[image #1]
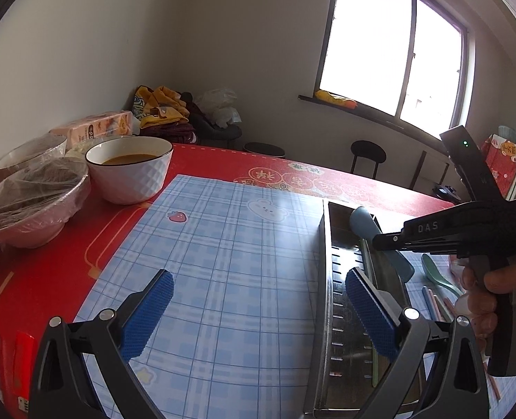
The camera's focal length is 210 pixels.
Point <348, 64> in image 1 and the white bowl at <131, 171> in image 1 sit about 146.4 centimeters from each other.
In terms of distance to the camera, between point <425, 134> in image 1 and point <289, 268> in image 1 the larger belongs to point <425, 134> in image 1.
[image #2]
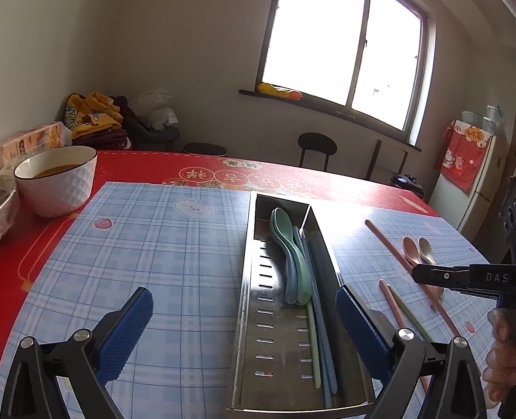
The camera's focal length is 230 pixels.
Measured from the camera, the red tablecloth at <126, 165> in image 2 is 43.2 centimeters away.
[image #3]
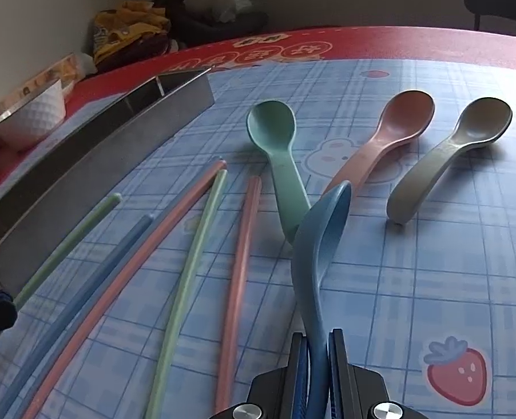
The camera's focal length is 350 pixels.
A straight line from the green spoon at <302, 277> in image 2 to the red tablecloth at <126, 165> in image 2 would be 42.6 centimeters long.
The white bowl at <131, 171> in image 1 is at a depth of 24.0 centimeters.
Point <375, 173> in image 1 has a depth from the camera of 120.7 centimeters.
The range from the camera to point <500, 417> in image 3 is 8.7 centimeters.
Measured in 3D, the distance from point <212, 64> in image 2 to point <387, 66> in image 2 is 136.5 centimeters.
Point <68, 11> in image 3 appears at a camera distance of 89.3 centimeters.
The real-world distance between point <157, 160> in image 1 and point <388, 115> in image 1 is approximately 156.0 centimeters.
